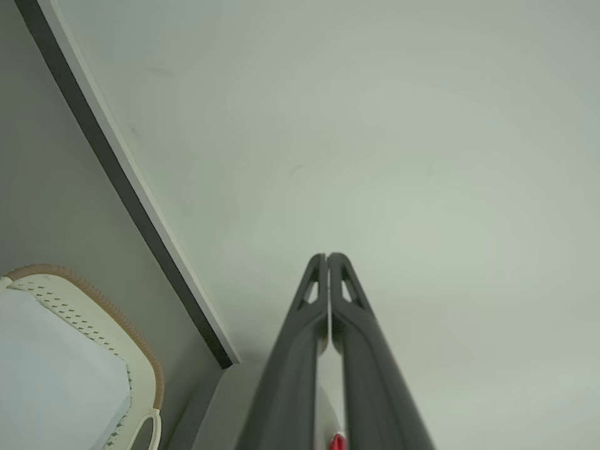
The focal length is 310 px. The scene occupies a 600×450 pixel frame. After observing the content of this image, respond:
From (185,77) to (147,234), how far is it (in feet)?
1.148

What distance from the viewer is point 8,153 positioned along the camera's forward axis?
0.469 metres

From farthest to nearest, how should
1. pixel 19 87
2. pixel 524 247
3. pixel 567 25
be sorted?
pixel 524 247, pixel 19 87, pixel 567 25

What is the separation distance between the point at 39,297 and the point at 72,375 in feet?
0.401

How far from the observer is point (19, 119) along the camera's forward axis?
0.492m

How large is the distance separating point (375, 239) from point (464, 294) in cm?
24.9

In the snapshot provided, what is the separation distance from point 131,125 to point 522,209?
75.1 centimetres

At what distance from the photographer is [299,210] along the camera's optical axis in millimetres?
620

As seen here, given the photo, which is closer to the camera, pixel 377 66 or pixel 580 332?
pixel 377 66

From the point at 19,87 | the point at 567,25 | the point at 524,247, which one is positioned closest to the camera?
the point at 567,25

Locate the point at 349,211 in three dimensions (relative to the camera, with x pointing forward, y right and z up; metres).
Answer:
(0.604, 0.100, 0.027)

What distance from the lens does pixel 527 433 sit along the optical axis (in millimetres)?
847

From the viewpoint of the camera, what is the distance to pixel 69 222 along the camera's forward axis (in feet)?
1.793

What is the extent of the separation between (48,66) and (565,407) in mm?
1456

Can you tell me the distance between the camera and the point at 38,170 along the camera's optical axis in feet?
1.675

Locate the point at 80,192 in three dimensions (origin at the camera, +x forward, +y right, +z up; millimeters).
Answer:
(579, -402, 60)

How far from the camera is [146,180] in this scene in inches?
25.39

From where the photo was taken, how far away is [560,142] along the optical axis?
0.481 m

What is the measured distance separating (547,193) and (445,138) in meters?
0.221

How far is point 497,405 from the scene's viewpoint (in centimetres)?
80.5

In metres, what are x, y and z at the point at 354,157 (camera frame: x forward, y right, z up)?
(0.552, 0.100, 0.123)

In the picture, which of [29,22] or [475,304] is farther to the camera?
[475,304]
